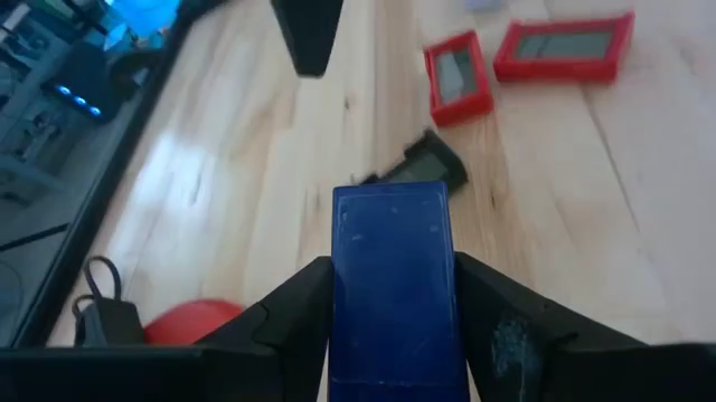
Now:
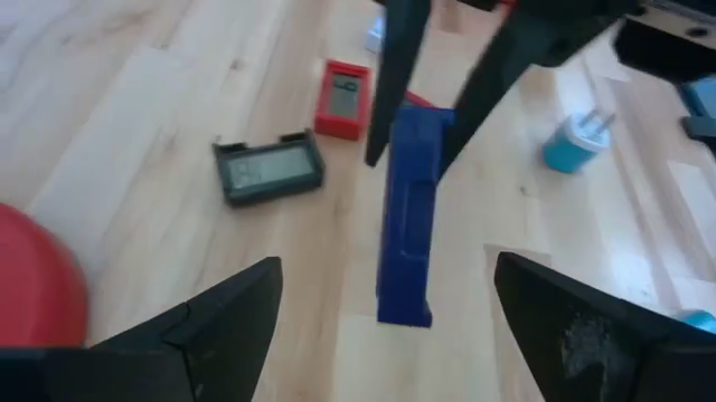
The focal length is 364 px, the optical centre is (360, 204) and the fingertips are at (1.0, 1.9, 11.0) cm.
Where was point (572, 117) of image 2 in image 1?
out of view
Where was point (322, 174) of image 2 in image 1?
[464, 168]
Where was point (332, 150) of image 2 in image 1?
[464, 137]
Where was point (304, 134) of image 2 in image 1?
[426, 138]
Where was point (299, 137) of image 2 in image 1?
[422, 145]
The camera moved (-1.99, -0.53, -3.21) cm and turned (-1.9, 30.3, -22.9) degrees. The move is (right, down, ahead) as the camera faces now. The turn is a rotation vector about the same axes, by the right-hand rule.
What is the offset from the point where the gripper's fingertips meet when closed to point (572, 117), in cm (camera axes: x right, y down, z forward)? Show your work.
In image 1: out of view, so can't triangulate
Depth by eye: about 26.1 cm
Right of the camera: about 15.4 cm
Down from the camera: about -6.3 cm
From the fingertips = (right, down, depth) - fingertips = (15.4, -6.3, 26.1) - (1.0, 1.9, 11.0) = (14.4, -8.2, 15.1) cm
Between the fingers? no
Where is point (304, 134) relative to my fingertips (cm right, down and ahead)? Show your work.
In image 1: (426, 138)
Lens distortion: small
Corrected for the turn = (426, 138) rotated by (1.9, -30.3, 22.9) degrees = (257, 116)
Parallax in x = 257 - 304 = -47 px
Pixels from centre = 257 - 360 = -103 px
Depth = (focal length * move right - pixels from centre * move ahead) / parallax = (364 * (-1.99) - (-103) * (-3.21)) / (-47) = (-724.36 - 330.63) / (-47) = -1054.99 / (-47) = 22.4 cm
Right of the camera = (x - centre x) * depth / focal length = (304 - 360) * 22.4 / 364 = -3.4 cm
Down from the camera = (y - centre y) * depth / focal length = (134 - 204) * 22.4 / 364 = -4.3 cm
From the fingertips = (right, down, depth) - fingertips = (-3.4, -4.3, 22.4) - (1.0, 1.9, 11.0) = (-4.4, -6.2, 11.4) cm
Between the fingers? no
